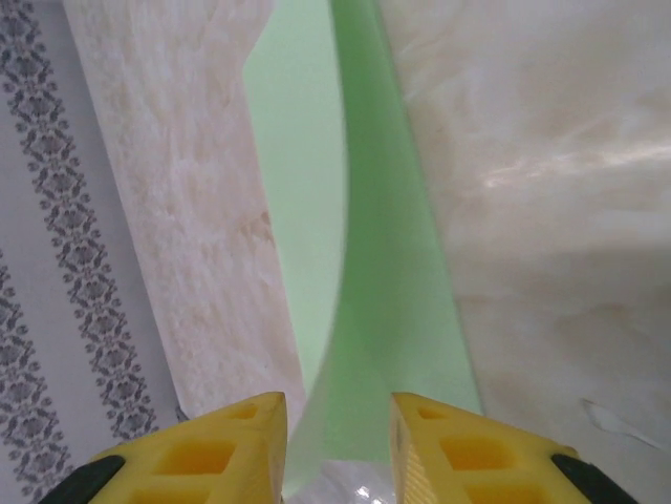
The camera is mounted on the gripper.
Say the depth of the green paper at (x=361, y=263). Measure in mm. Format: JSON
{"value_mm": 167}
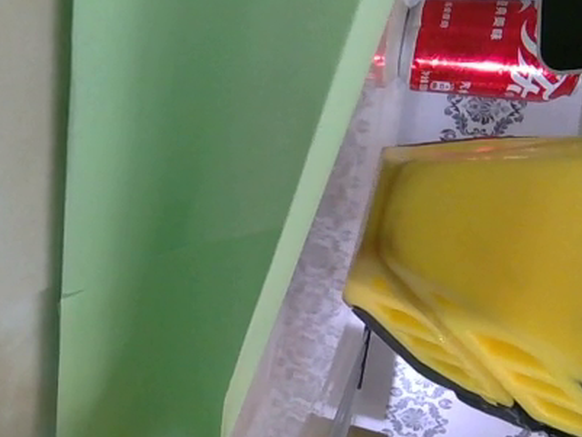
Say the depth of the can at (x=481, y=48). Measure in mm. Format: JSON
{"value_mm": 413}
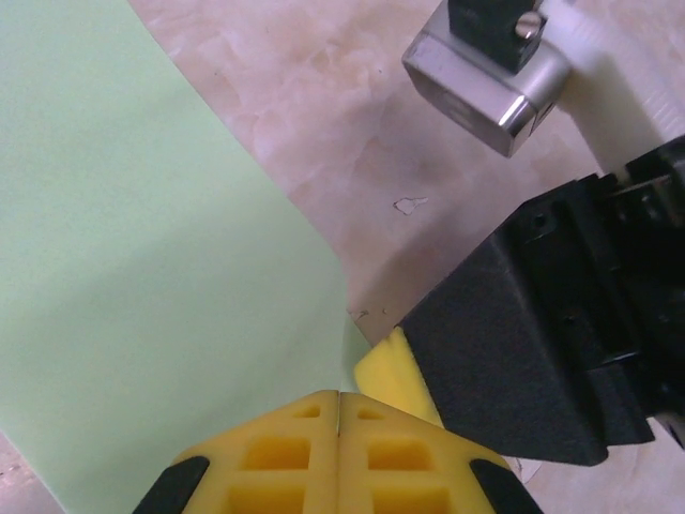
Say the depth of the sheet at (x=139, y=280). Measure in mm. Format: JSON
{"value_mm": 131}
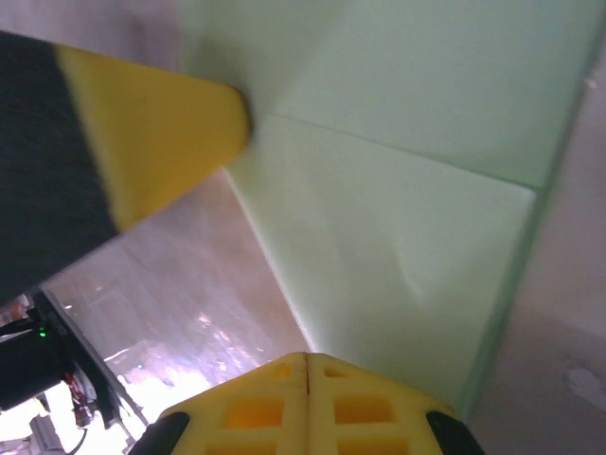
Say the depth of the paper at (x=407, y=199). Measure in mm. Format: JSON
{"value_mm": 72}
